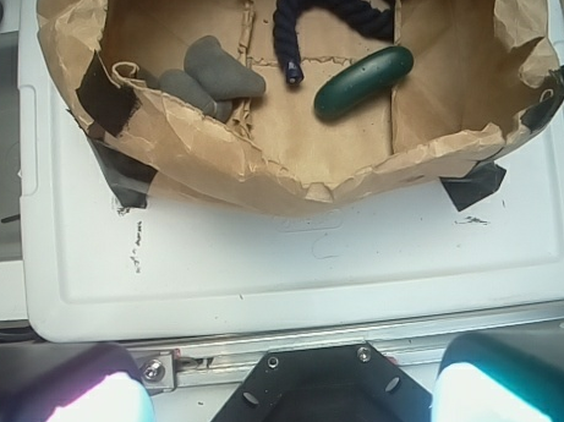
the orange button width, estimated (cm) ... No orange button in view.
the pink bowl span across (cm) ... Not in the image.
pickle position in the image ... (365, 81)
